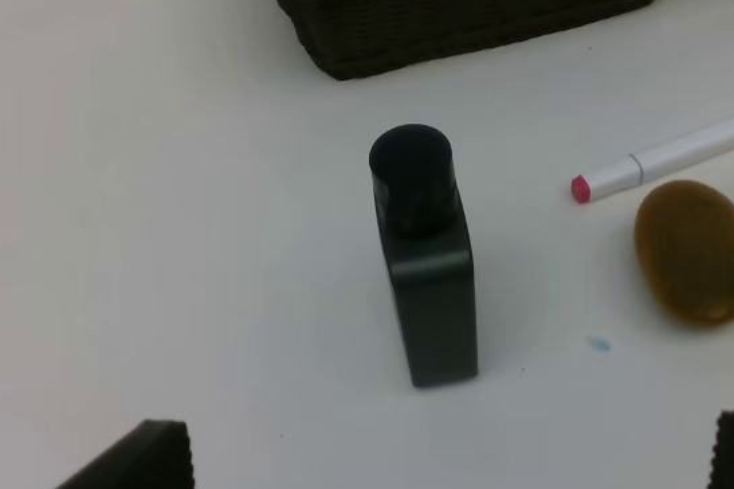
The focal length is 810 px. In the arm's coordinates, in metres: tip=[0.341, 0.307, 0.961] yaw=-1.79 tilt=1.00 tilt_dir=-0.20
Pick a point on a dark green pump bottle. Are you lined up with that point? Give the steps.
Dark green pump bottle: at (423, 268)
Where the gripper would land, going straight down: below the image
Error right in the image: about -0.008 m
Error up in the image: about 0.127 m
Image right, in the arm's axes = (cos(yaw), sin(yaw)) = (cos(-1.79), sin(-1.79)) = (-0.217, -0.976)
Image up, in the arm's axes = (-sin(yaw), cos(yaw)) = (0.976, -0.217)
Move = error right * image right + error up * image up = -0.008 * (-0.217, -0.976) + 0.127 * (0.976, -0.217) = (0.126, -0.020) m
New position = tip + move = (0.341, 0.307) + (0.126, -0.020) = (0.467, 0.287) m
Distance to move = sqrt(0.126^2 + (-0.020)^2) = 0.128 m
Lined up (within 0.02 m)? 0.128 >= 0.02, so no
